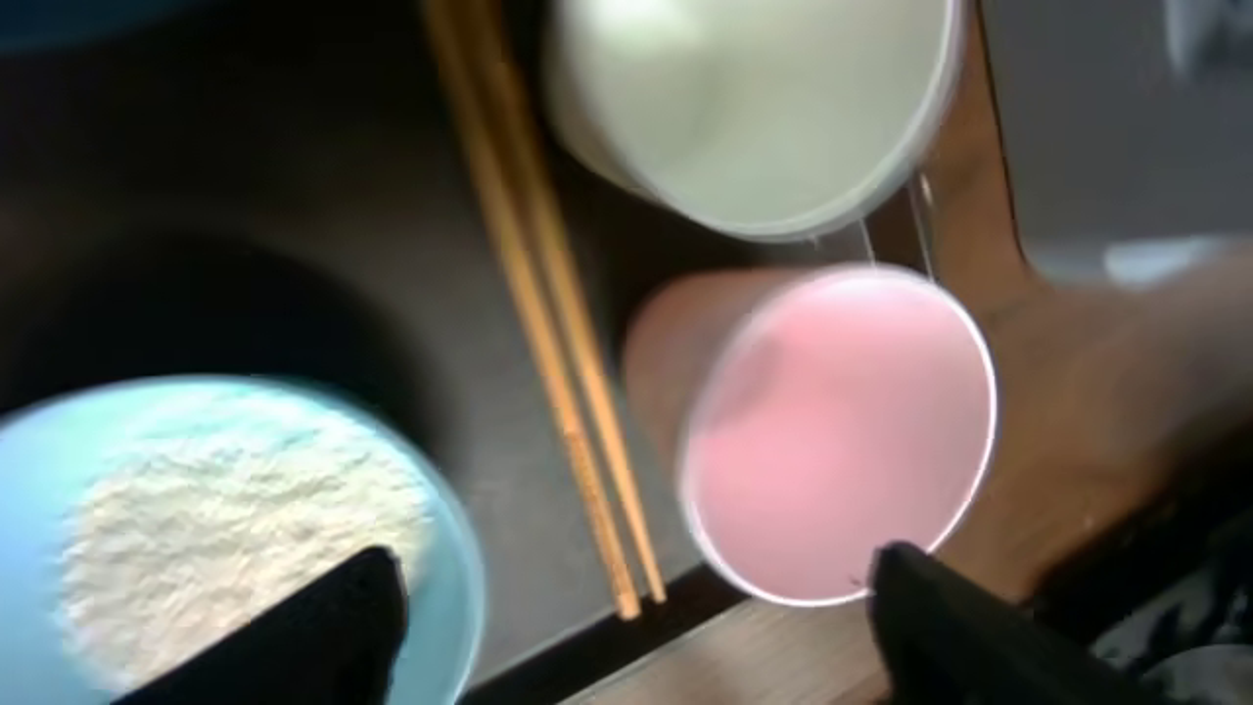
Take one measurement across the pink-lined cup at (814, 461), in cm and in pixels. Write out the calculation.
Actual size ≈ 7.4 cm
Endpoints: (804, 271), (822, 605)
Apparent size = sqrt((822 - 804)^2 + (605 - 271)^2) = 334 px
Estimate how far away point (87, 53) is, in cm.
15.0
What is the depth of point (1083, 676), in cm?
6.1
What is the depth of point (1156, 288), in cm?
26.7
